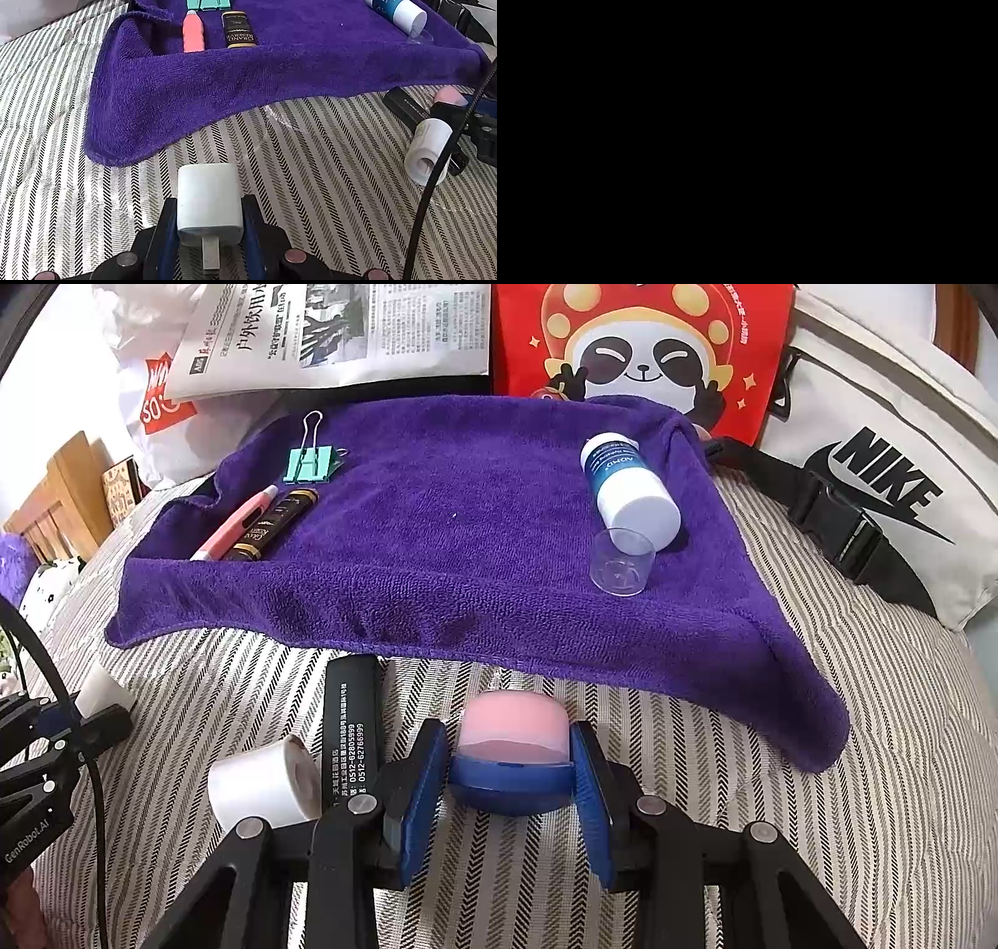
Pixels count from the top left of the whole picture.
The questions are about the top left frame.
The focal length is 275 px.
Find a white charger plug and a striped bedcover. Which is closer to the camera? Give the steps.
White charger plug: at (209, 204), depth ~ 10.4 cm
Striped bedcover: at (37, 184), depth ~ 13.7 cm
Depths: 10.4 < 13.7
Closer: white charger plug
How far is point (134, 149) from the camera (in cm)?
14.5
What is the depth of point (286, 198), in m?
0.13
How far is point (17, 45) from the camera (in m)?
0.25
